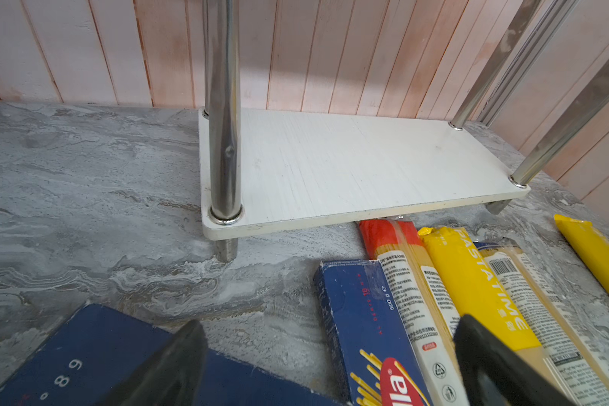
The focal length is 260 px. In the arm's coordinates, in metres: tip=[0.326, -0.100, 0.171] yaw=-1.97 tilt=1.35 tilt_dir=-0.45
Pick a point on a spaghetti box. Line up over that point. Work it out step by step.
Spaghetti box: pixel (373, 357)
Spot straight below the gripper: (292, 401)
Offset right in the picture ≈ 0.067 m
Offset up in the picture ≈ 0.037 m
Picture right, in the arm's axes = (cos(yaw), sin(yaw)) = (cos(-1.97), sin(-1.97)) = (-0.389, -0.921)
Picture up, in the arm's axes = (-sin(yaw), cos(yaw)) = (0.921, -0.389)
Move = offset right · picture right + offset up · picture up = 0.067 · (-0.389, -0.921) + 0.037 · (0.921, -0.389) = (0.008, -0.076) m
Goal = tip + move = (0.326, -0.100) + (0.008, -0.076) = (0.334, -0.176) m
Length of the move = √(0.008² + (-0.076)²) = 0.076 m
Lined up before moving (within 0.02 m)? 0.076 ≥ 0.02, so no
